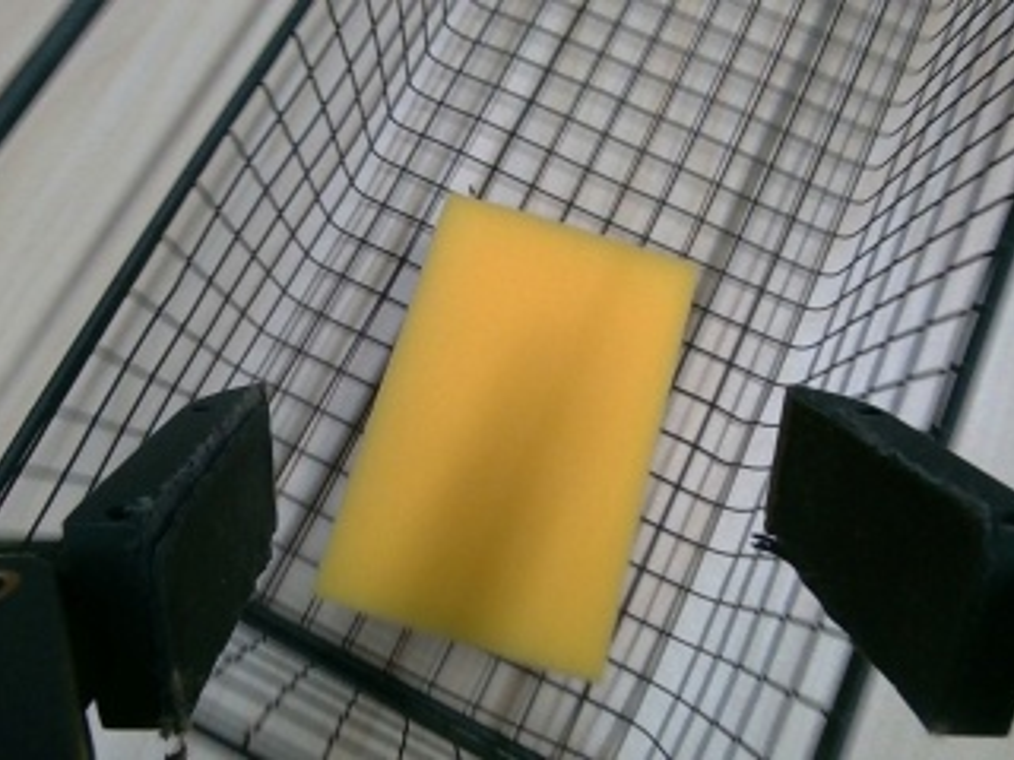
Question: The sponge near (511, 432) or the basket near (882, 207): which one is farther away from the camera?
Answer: The basket

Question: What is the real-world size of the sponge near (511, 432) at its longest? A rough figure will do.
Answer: 100 mm

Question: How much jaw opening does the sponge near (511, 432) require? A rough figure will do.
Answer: 65 mm

